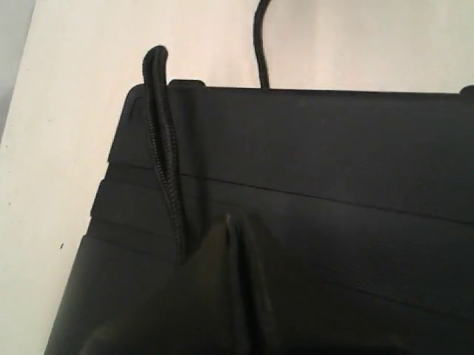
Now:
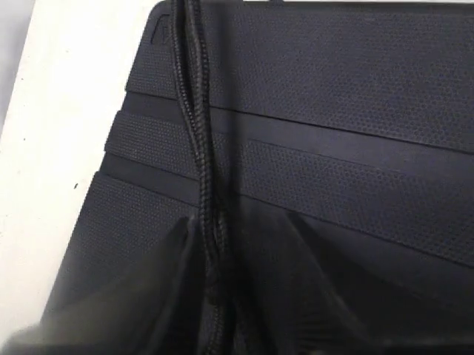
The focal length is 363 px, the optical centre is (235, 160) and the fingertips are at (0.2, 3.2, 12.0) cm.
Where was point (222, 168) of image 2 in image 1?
[194, 227]
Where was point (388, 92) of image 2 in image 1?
[322, 162]
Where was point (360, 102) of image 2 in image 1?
[300, 170]
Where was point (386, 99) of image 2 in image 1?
[320, 168]
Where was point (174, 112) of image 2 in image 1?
[151, 180]
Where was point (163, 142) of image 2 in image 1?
[143, 206]
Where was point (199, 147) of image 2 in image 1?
[172, 209]
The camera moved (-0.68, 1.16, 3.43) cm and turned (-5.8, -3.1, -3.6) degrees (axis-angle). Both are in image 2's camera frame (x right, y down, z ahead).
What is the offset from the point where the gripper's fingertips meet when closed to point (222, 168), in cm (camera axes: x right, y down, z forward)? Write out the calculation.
In image 1: (194, 227)
Lens distortion: small
With the camera's turn undone = (194, 227) rotated by (5.8, 3.1, 3.6) degrees = (211, 187)
Shift in y = 187 - 168 = 19 px
Pixels from centre = 187 - 160 = 27 px
Depth = (focal length * move down - pixels from centre * move ahead) / shift = (363 * 1.16 - 27 * 3.43) / 19 = (421.08 - 92.61) / 19 = 328.47 / 19 = 17.3 cm
Right of the camera = (x - centre x) * depth / focal length = (222 - 235) * 17.3 / 363 = -0.6 cm
Down from the camera = (y - centre y) * depth / focal length = (168 - 160) * 17.3 / 363 = 0.4 cm
Offset = (right, down, depth) - fingertips = (-0.6, 0.4, 17.3) - (0.2, 3.2, 12.0) = (-0.8, -2.8, 5.3) cm
Between the fingers? no
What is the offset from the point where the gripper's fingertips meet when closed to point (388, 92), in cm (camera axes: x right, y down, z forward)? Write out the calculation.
In image 1: (322, 162)
Lens distortion: small
With the camera's turn undone = (322, 162) rotated by (5.8, 3.1, 3.6) degrees = (344, 131)
Shift in x = 344 - 388 = -44 px
Pixels from centre = 344 - 235 = 109 px
Depth = (focal length * move right - pixels from centre * move ahead) / shift = (363 * (-0.68) - 109 * 3.43) / (-44) = (-246.84 - 373.87) / (-44) = -620.71 / (-44) = 14.1 cm
Right of the camera = (x - centre x) * depth / focal length = (388 - 235) * 14.1 / 363 = 5.9 cm
Down from the camera = (y - centre y) * depth / focal length = (92 - 160) * 14.1 / 363 = -2.6 cm
Offset = (right, down, depth) - fingertips = (5.9, -2.6, 14.1) - (0.2, 3.2, 12.0) = (5.7, -5.8, 2.1) cm
Between the fingers? no
